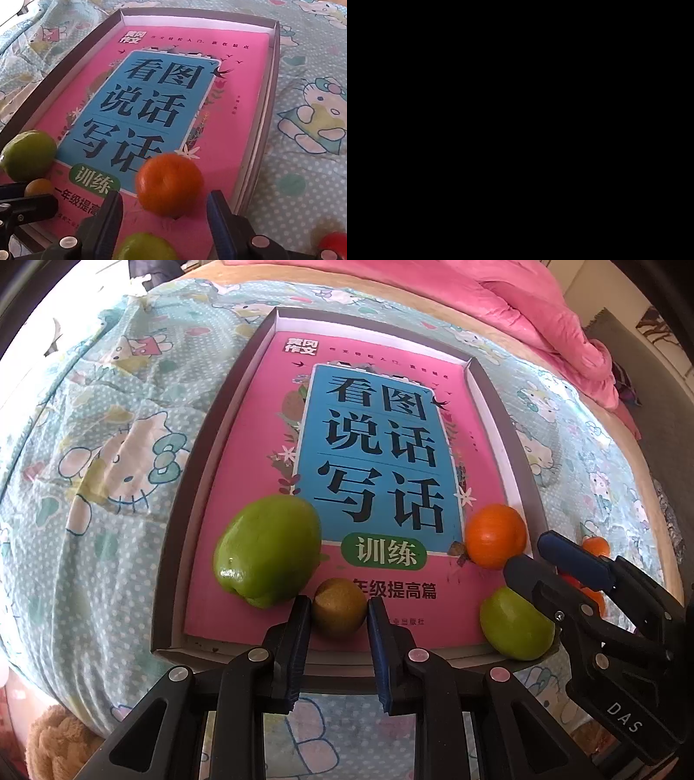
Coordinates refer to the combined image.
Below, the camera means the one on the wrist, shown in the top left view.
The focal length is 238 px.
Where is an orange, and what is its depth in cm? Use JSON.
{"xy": [170, 184], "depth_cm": 13.7}
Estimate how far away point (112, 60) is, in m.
0.278
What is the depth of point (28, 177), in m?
0.175
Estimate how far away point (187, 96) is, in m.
0.219
